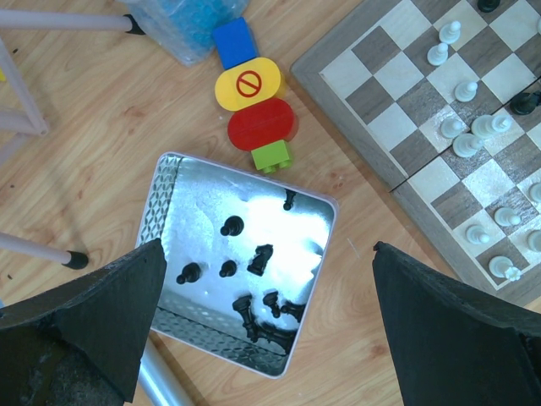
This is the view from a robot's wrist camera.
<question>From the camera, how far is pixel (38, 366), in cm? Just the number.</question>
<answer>6.8</answer>
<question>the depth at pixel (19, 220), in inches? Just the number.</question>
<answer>17.1</answer>
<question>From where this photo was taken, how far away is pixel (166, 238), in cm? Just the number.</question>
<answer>39.2</answer>
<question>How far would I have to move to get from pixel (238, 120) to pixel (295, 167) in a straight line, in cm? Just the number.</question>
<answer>7.1</answer>
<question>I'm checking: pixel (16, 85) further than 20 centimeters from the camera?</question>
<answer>Yes.</answer>
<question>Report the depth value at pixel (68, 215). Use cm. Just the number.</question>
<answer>42.0</answer>
